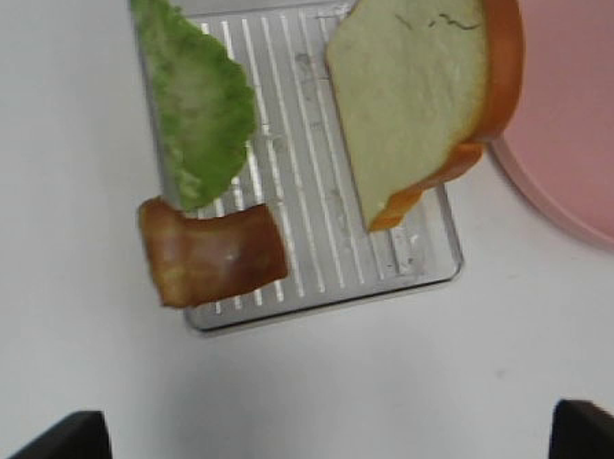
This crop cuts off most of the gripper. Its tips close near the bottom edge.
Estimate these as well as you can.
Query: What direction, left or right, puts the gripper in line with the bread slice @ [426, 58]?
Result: Right
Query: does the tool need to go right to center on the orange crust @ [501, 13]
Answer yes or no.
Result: Yes
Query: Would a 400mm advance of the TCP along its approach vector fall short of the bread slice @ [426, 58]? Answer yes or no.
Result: No
